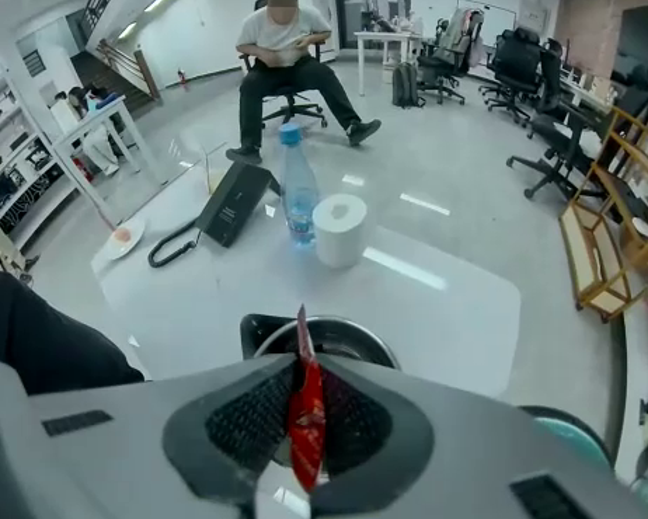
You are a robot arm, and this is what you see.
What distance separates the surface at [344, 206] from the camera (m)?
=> 0.341 metres
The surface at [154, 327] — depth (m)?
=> 0.328 metres
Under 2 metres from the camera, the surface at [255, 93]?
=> yes
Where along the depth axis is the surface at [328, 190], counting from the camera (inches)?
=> 48.0 inches
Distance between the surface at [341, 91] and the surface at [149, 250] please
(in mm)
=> 1457 millimetres
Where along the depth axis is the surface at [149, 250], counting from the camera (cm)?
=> 43.9 centimetres
